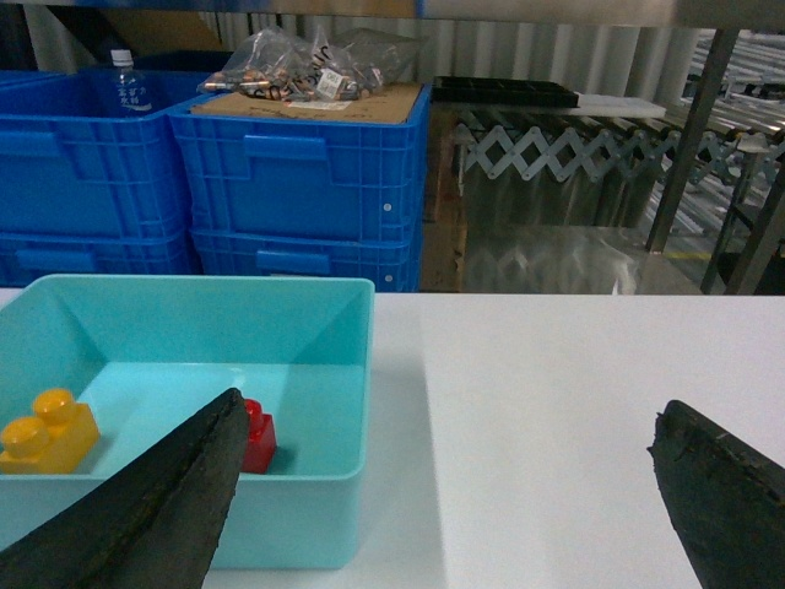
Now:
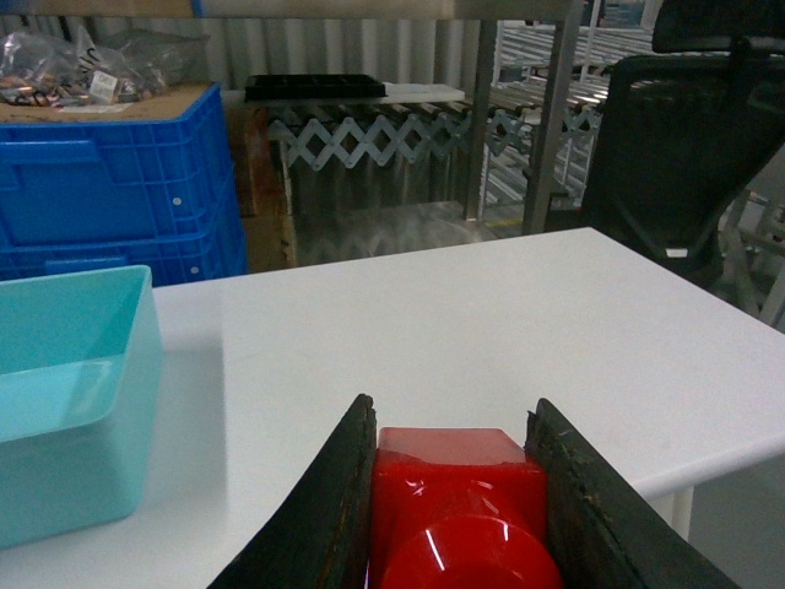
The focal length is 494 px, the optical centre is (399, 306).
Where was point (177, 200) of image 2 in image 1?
[387, 206]
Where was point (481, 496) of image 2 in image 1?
out of view
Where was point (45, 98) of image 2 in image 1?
[278, 93]
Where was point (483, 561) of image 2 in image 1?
out of view
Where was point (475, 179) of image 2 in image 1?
[670, 210]
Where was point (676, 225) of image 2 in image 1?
out of view
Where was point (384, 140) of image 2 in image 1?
[568, 154]
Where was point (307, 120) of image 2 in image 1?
[491, 127]
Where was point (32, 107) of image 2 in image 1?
[266, 100]
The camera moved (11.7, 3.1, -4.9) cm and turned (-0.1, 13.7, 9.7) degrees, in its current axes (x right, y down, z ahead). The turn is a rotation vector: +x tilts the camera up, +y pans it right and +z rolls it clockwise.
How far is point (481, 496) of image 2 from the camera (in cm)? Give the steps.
In image 1: out of view, so can't triangulate
Depth ~ 7.9 cm
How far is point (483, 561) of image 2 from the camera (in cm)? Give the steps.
In image 1: out of view, so can't triangulate
Depth ~ 6.7 cm
